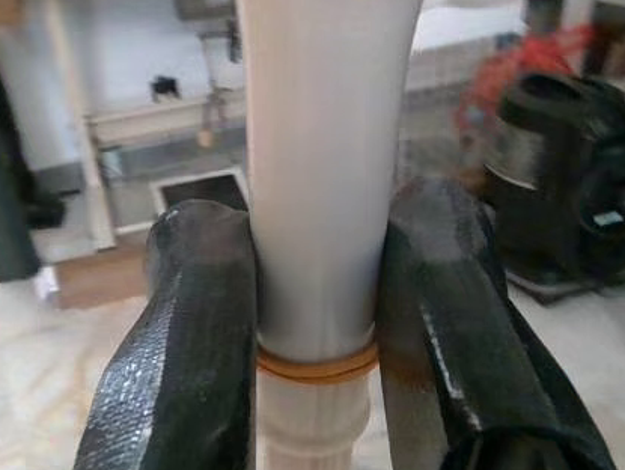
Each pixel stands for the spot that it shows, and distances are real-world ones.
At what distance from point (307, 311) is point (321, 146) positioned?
24 mm

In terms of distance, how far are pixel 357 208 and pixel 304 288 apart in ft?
0.043

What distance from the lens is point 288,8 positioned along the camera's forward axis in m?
0.065

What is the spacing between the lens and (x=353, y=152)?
0.079 m

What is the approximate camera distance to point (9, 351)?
1.222 metres

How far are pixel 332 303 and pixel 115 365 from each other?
30 mm

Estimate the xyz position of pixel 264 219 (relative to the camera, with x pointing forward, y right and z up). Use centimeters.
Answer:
(8.5, -0.7, 0.2)

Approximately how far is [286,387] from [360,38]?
53mm

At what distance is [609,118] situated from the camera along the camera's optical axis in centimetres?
113.7

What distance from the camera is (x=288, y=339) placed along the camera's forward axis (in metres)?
0.090

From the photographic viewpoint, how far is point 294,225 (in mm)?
83

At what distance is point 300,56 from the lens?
6.9 cm

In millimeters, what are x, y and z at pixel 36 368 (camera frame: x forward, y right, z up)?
(1184, -538, -260)

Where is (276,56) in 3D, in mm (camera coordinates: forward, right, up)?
(70, -4, 21)

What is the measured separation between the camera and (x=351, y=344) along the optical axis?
9.3cm

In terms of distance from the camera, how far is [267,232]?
8.5cm
